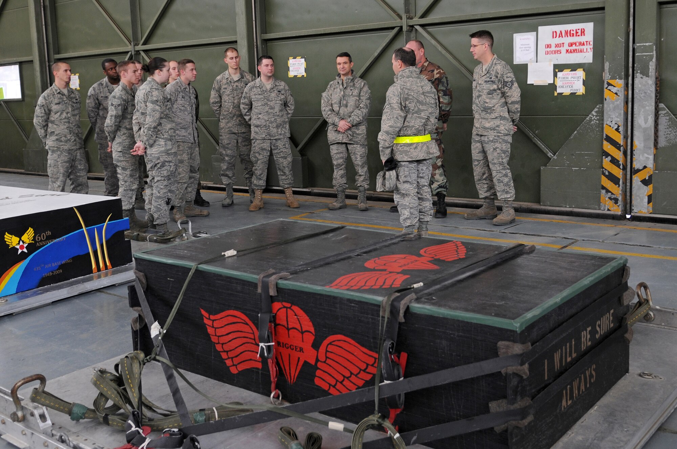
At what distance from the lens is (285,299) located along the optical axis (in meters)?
2.77

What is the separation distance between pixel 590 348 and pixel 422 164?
3430mm

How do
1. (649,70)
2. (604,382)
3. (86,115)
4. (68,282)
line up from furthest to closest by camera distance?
(86,115) > (649,70) > (68,282) > (604,382)

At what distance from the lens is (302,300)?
271 cm

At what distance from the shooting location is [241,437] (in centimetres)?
266

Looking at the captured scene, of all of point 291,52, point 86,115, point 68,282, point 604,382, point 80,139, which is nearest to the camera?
point 604,382

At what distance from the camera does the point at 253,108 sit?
28.6 ft

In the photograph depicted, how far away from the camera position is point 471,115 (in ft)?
27.6

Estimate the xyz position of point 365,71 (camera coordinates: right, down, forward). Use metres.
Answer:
(0.39, -2.18, 9.27)

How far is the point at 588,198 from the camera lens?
299 inches

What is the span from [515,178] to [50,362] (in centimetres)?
615

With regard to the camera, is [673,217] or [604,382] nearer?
[604,382]

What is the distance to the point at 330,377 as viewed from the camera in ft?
8.91

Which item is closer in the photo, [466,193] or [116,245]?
[116,245]

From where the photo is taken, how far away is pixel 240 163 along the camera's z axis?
1053 cm

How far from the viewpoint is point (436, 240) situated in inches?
136

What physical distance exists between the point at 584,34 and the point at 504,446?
6394mm

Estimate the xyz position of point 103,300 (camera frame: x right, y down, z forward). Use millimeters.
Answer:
(-1826, 587, 5039)

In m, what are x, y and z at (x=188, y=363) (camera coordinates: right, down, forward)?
(-0.76, 0.70, 3.27)

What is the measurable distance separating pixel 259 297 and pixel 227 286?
0.19m

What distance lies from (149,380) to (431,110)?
3588 mm

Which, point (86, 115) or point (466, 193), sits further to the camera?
point (86, 115)

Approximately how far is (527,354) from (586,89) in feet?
20.3
